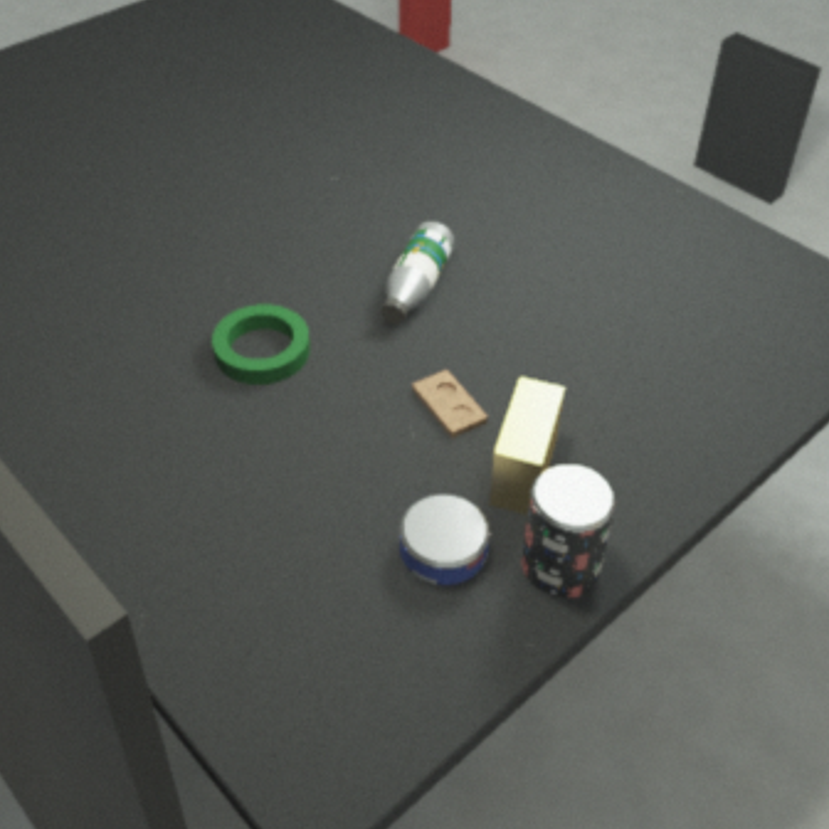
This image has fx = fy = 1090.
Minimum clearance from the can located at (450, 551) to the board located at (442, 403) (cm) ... 10.2 centimetres
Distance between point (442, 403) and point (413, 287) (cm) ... 16.3 centimetres
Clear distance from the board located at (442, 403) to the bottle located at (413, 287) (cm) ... 8.6 centimetres
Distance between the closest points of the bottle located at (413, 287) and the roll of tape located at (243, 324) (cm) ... 8.8 centimetres
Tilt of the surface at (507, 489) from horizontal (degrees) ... 90 degrees
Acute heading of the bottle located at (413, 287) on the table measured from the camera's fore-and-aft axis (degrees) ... 18 degrees
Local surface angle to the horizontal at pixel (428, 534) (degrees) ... 0 degrees
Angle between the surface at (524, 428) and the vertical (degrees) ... 90 degrees
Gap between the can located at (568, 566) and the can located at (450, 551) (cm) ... 3.4 centimetres
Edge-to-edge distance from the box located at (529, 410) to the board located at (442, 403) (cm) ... 3.0 centimetres
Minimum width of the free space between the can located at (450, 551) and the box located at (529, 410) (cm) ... 3.0 centimetres
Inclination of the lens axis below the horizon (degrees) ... 47 degrees
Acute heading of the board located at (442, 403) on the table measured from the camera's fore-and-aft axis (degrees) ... 32 degrees
